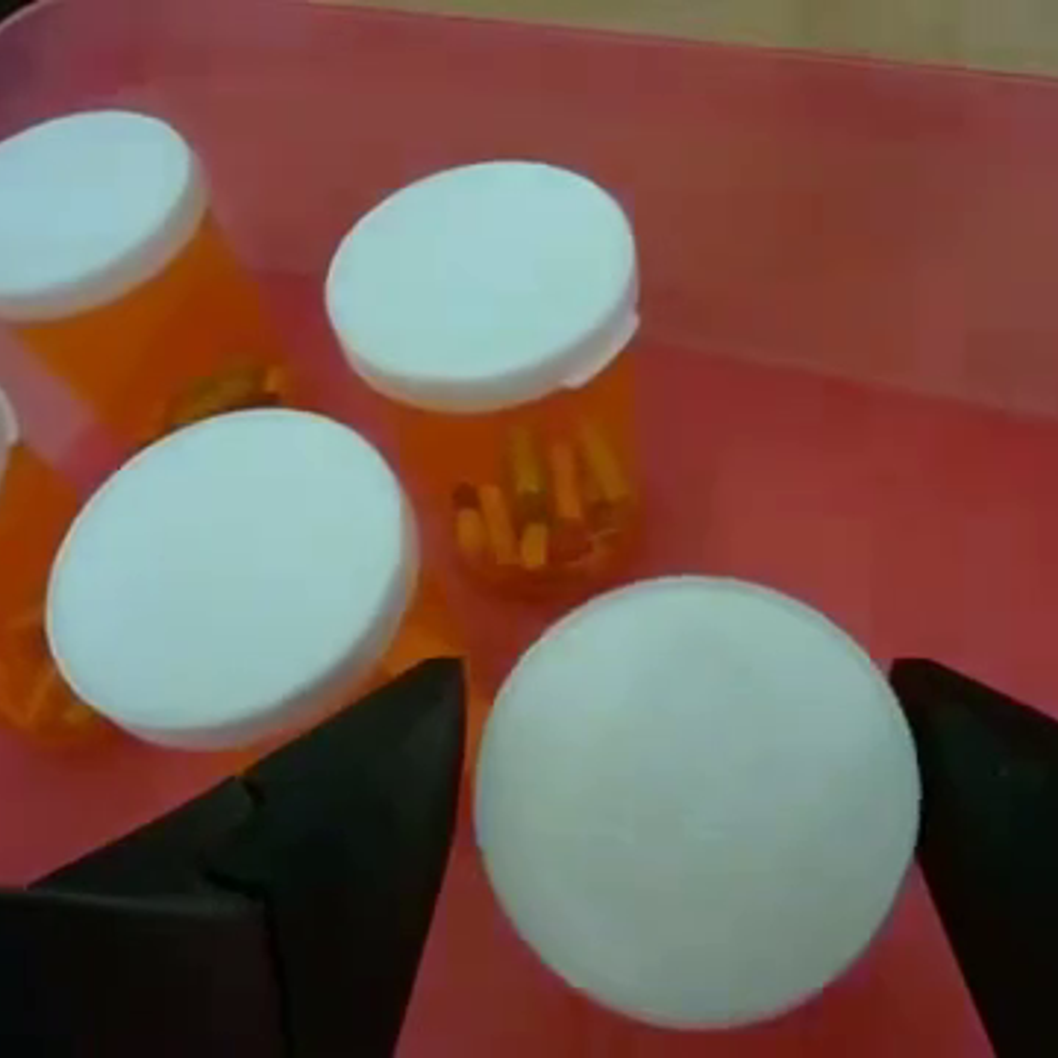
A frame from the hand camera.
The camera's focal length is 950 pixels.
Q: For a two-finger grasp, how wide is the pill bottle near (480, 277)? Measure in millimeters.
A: Roughly 38 millimeters
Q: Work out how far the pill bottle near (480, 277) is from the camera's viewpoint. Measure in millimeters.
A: Roughly 140 millimeters
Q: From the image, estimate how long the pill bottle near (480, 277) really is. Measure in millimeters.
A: Roughly 72 millimeters
